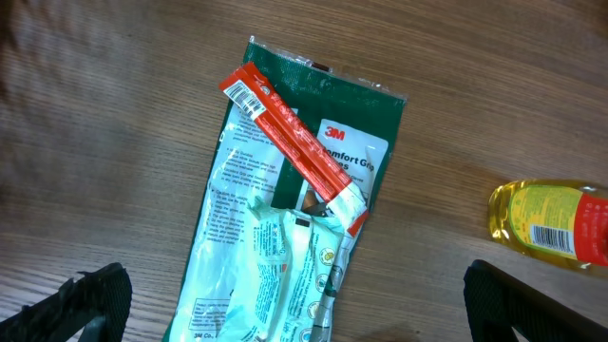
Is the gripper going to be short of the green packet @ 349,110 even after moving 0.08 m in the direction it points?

Yes

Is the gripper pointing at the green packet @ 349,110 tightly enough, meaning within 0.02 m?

No

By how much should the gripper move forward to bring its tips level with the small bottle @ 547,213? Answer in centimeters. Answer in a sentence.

Moving straight along its axis, the tool tip reaches the level of the small bottle @ 547,213 after 10.9 cm.

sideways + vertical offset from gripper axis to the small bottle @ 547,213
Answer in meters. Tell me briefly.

Go 0.170 m to the right and 0.048 m down.

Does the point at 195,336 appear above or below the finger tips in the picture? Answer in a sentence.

The point at 195,336 appears below the finger tips in the picture.

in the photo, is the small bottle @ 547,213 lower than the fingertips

No.

